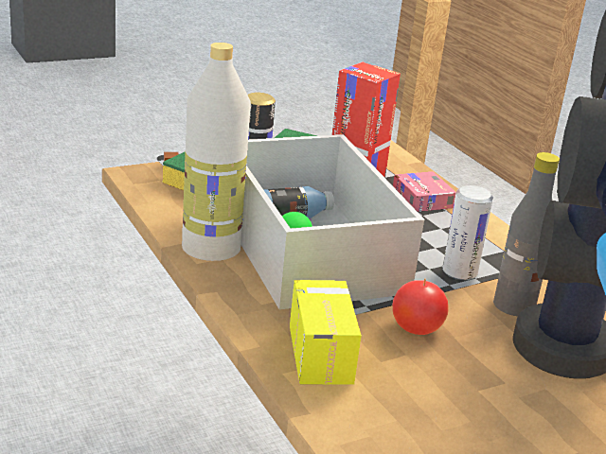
the bottle at pixel column 300, row 200 camera depth	5.0 feet
farther target (the can at pixel column 467, row 233, the box at pixel column 424, row 191)	the box
camera-to-spot at pixel column 450, row 269 distance	4.7 feet
camera proximity the spot at pixel column 170, row 364 vs the spot at pixel column 328, row 104	the spot at pixel column 170, row 364
